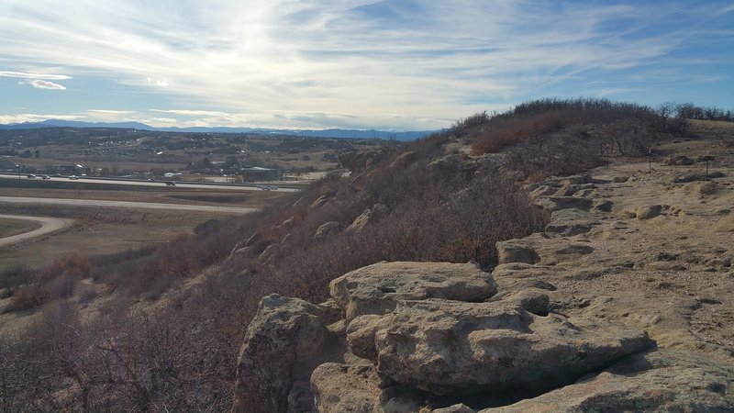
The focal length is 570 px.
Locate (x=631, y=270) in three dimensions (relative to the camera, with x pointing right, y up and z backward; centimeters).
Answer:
(274, -66, -592)

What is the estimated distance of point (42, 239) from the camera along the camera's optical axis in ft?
116

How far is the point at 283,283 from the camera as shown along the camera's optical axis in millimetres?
7824

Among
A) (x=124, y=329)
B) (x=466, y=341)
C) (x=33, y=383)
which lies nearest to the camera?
(x=466, y=341)

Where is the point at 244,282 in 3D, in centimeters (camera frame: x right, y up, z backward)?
(-233, -144, -1088)

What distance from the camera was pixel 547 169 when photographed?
12.7m

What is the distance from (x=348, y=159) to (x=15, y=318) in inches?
609

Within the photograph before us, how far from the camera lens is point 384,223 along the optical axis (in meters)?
9.83

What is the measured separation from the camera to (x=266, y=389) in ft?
15.4

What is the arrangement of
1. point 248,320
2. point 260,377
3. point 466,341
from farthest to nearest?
1. point 248,320
2. point 260,377
3. point 466,341

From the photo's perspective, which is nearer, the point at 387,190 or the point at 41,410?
the point at 41,410

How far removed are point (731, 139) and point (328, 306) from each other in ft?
44.1

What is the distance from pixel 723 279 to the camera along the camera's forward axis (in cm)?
535

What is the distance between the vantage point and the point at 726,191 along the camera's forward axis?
8.68 m

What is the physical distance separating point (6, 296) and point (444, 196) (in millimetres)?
18251

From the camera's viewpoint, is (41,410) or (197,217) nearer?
(41,410)

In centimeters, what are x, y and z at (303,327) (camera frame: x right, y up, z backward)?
(-55, -104, -491)

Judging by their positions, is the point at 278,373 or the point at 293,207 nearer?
the point at 278,373

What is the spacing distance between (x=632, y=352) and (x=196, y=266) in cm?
1745

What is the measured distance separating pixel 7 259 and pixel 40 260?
222cm

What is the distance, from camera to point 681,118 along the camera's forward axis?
1648 centimetres

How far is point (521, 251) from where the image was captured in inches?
263

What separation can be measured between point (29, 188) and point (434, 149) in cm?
5322
